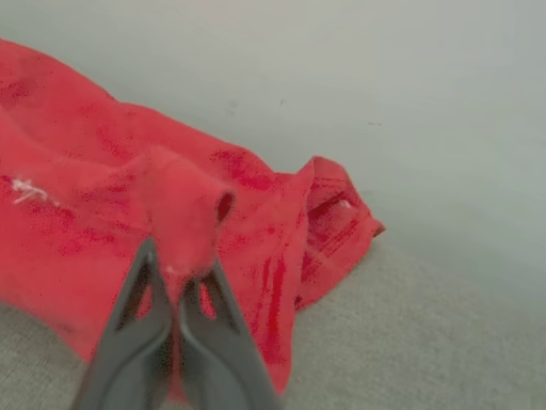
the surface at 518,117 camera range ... 37.6 centimeters
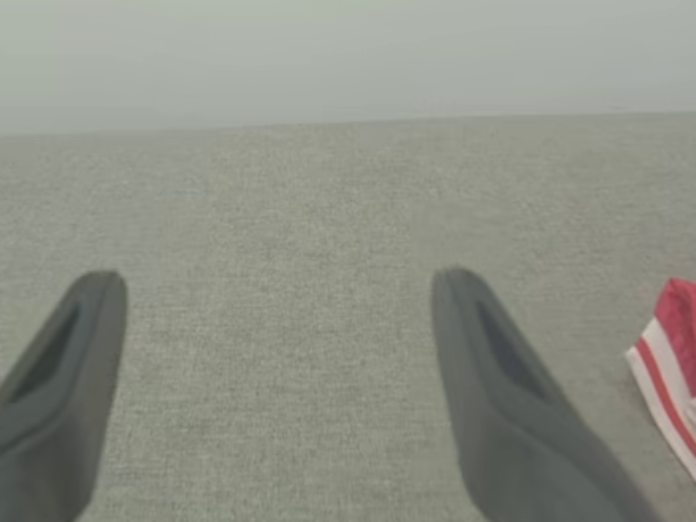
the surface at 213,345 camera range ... 29.7 centimeters
